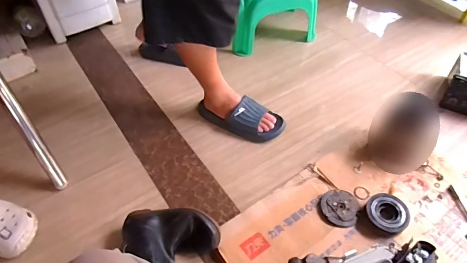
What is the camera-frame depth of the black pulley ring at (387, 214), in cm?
85.9
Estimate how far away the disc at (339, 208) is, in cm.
88.9
